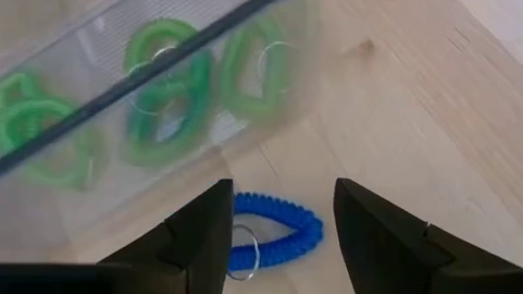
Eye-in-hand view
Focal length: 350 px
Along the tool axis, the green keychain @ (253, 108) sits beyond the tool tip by 8.1 cm.
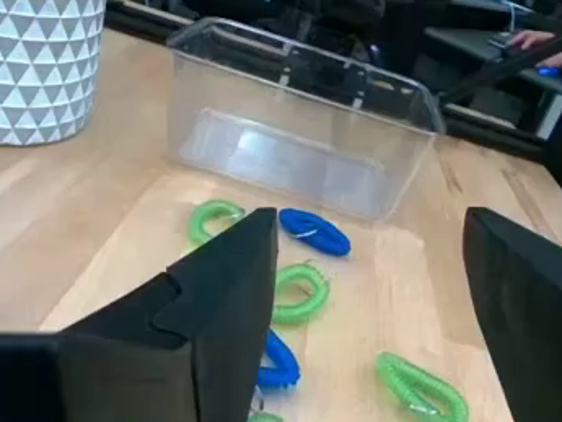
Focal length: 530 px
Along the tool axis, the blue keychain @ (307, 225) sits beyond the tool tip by 27.4 cm.
